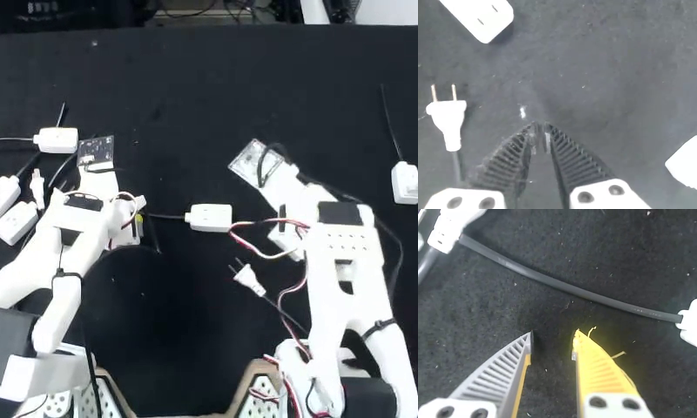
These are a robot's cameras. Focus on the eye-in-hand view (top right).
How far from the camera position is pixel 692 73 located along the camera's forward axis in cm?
19.6

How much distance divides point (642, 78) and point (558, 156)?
0.124m

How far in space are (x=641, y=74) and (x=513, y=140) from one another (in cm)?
13.2

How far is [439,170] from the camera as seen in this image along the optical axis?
15.6 cm

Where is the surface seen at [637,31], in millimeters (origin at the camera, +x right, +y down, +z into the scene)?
(70, -60, 170)

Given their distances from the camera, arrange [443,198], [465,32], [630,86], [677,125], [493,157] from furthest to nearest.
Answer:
[677,125]
[630,86]
[465,32]
[493,157]
[443,198]

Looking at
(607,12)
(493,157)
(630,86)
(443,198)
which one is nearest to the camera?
(443,198)

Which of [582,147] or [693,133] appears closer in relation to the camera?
[582,147]

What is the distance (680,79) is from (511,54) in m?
0.162

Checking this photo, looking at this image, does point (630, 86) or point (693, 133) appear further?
point (693, 133)

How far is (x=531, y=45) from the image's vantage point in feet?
0.494

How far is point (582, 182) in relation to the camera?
8.4cm

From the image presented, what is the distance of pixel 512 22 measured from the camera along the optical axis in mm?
144

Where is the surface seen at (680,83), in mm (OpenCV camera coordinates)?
(122, -18, 194)

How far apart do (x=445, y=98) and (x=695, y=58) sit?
0.225 metres

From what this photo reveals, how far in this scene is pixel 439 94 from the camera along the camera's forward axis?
143 mm

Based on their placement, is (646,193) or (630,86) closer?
(630,86)

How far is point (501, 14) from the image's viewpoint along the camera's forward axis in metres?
0.128

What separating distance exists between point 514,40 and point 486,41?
20 millimetres

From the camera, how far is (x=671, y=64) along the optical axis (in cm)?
18.6

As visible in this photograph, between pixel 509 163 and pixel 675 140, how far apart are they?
0.191 metres

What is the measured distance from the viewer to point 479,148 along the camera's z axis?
159 millimetres

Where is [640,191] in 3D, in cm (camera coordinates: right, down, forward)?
(9.2, 9.6, 21.4)
